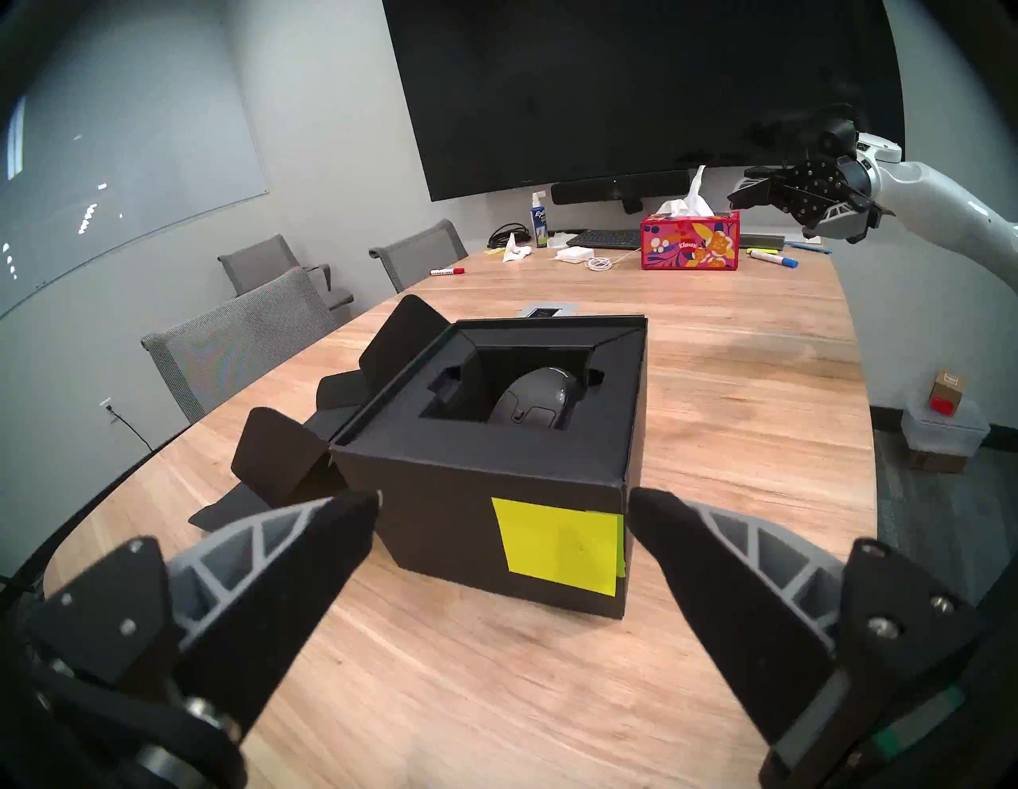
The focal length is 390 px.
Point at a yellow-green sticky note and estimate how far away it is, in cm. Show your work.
Position in the image: (556, 545)
Opposite edges: (501, 540), (622, 556)
Size in pixels = √((622 - 501)² + (556 - 540)²) = 122 px
Real size ≈ 7.9 cm
Depth = focal length · real size / size in pixels = 390 · 7.9 / 122 = 25.3 cm
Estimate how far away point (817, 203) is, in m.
0.36
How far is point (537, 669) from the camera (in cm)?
26.2
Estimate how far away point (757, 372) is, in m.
0.51
